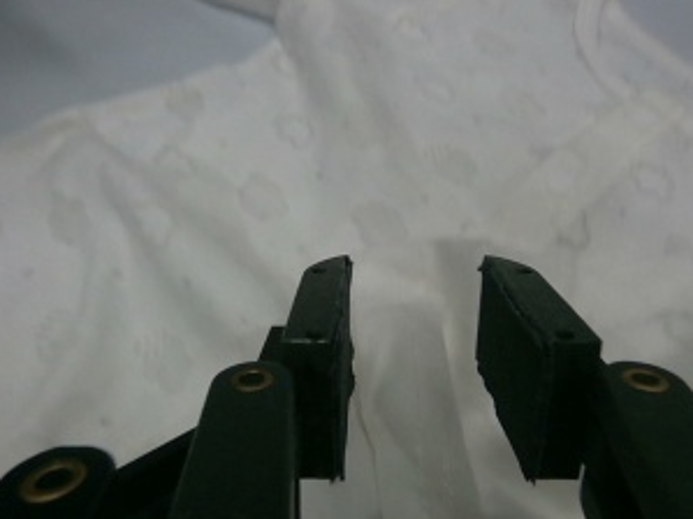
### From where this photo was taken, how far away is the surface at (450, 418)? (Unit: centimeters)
13.0 centimeters

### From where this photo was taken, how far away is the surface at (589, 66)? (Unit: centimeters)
20.0 centimeters

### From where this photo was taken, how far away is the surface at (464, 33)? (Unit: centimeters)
21.3 centimeters

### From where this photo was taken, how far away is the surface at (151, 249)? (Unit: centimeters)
15.4 centimeters

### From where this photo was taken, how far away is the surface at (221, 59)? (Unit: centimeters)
20.7 centimeters

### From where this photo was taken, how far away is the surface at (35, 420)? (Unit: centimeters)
13.0 centimeters

